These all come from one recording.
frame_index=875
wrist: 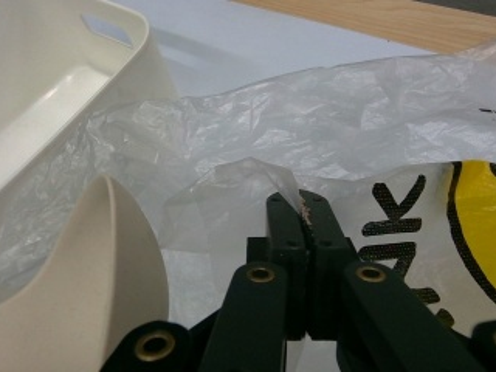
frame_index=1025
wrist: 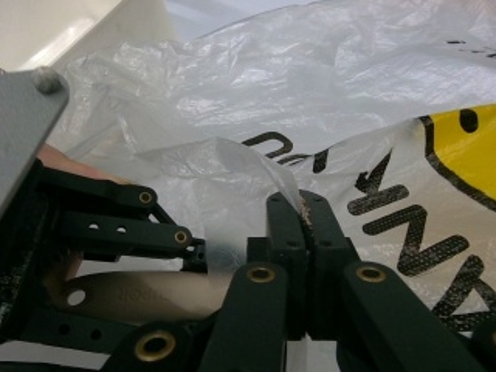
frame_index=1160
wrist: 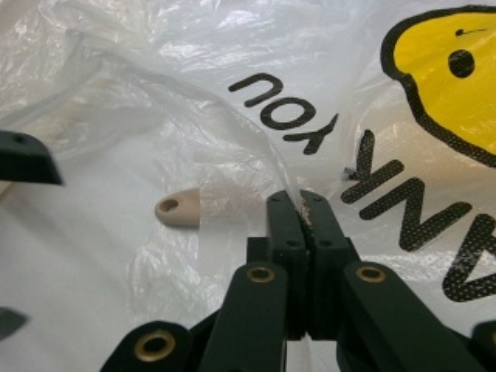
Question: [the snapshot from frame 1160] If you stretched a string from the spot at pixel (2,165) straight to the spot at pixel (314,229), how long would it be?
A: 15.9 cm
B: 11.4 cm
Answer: B

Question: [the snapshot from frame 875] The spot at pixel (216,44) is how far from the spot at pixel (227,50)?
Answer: 1.8 cm

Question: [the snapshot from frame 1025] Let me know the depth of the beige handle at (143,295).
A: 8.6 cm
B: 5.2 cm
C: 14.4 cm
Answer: C

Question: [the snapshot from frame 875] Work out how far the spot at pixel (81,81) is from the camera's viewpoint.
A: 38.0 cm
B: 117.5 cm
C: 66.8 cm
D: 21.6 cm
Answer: A

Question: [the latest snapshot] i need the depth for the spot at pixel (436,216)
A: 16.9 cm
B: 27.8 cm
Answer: A

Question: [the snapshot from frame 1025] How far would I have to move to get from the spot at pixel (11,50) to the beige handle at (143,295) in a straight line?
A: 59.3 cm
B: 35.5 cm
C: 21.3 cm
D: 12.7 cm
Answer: B

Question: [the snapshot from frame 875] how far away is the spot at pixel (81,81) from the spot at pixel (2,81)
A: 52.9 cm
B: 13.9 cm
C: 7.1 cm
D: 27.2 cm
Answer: C

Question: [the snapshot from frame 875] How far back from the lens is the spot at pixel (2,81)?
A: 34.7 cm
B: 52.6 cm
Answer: A

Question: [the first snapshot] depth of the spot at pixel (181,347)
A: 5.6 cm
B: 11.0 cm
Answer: A

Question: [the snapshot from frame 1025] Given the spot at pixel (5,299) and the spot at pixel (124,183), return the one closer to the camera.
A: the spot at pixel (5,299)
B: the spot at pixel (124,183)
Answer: A

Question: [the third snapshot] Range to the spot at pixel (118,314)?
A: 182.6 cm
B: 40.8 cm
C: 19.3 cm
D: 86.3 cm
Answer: C

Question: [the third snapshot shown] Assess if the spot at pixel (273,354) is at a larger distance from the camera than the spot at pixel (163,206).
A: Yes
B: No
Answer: B

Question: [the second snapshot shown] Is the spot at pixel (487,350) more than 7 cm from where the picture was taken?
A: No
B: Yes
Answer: A

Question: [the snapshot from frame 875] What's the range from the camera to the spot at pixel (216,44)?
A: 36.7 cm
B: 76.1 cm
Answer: A

